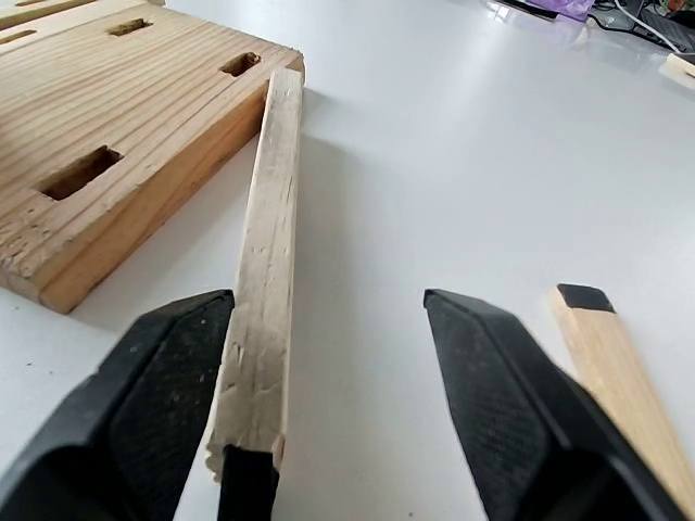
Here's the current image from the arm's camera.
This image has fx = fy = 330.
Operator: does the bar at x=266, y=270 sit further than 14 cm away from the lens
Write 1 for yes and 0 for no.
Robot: 0
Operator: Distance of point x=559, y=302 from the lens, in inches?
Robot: It's roughly 6.0 in from the lens.
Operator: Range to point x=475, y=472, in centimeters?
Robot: It's roughly 7.0 cm from the lens.
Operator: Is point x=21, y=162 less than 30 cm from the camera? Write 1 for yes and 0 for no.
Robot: 1
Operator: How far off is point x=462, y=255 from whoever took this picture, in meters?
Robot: I'd estimate 0.166 m.
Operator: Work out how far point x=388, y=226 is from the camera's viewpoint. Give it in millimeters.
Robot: Approximately 171 mm.
